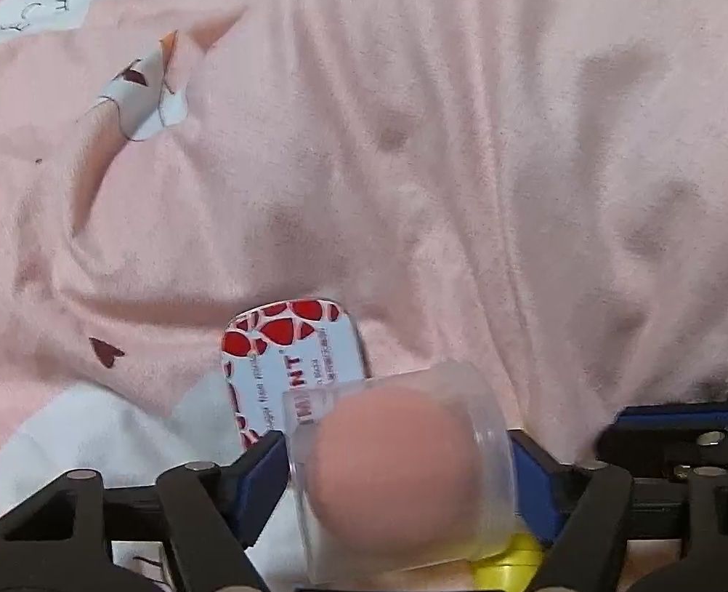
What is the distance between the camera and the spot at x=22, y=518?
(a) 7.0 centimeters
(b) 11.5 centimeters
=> (a) 7.0 centimeters
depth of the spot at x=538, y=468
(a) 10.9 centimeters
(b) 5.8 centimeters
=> (a) 10.9 centimeters
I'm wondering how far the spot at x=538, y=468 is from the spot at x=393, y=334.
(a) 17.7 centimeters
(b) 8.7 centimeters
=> (b) 8.7 centimeters
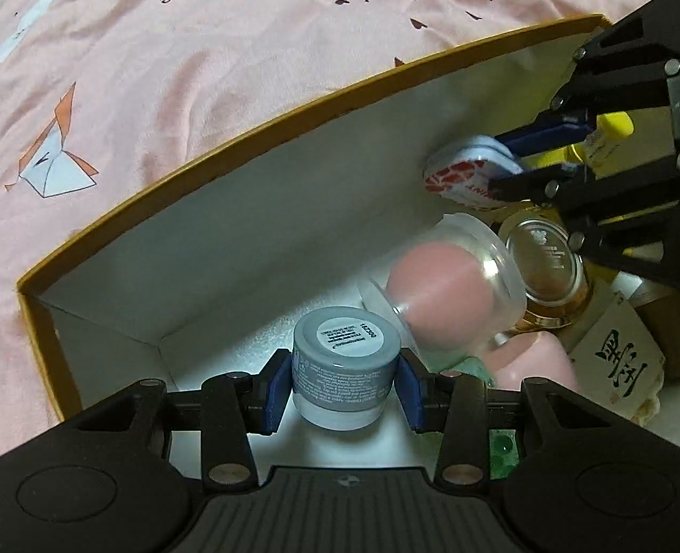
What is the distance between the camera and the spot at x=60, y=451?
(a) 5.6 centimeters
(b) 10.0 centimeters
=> (a) 5.6 centimeters
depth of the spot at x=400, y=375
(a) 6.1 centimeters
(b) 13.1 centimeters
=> (b) 13.1 centimeters
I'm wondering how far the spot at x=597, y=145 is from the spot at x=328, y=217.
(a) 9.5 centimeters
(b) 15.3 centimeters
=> (b) 15.3 centimeters
